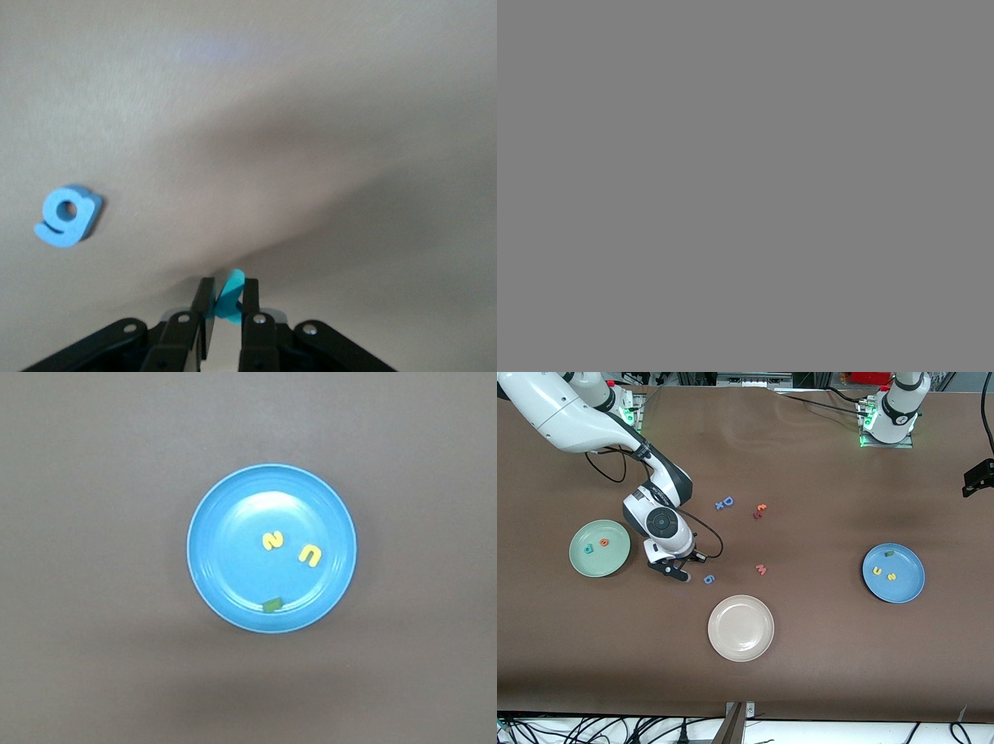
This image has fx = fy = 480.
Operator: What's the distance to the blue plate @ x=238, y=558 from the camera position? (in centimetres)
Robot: 58.1 centimeters
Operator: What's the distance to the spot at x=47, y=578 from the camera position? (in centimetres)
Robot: 59.6 centimeters
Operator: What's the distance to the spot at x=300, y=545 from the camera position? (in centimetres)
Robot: 57.7 centimeters
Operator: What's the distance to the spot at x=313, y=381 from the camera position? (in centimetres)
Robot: 56.5 centimeters
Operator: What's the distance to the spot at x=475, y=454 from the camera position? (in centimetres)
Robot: 56.9 centimeters
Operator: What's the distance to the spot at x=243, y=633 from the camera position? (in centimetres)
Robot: 59.7 centimeters
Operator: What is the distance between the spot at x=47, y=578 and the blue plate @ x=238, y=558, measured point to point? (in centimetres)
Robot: 23.6 centimeters
